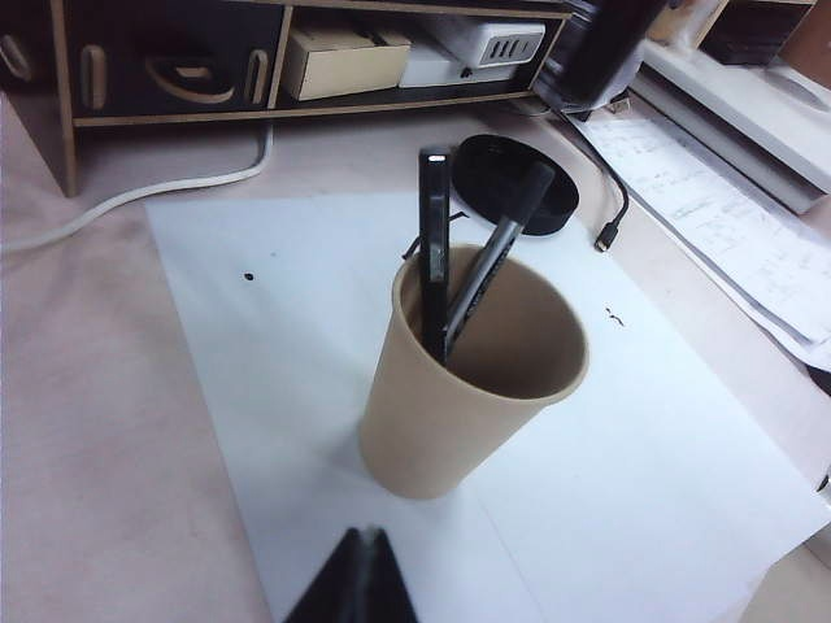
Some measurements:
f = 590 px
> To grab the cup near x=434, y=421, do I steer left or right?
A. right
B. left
A. right
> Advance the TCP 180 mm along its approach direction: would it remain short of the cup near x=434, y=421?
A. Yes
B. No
B. No
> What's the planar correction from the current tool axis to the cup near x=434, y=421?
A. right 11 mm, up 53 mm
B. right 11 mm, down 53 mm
B. right 11 mm, down 53 mm
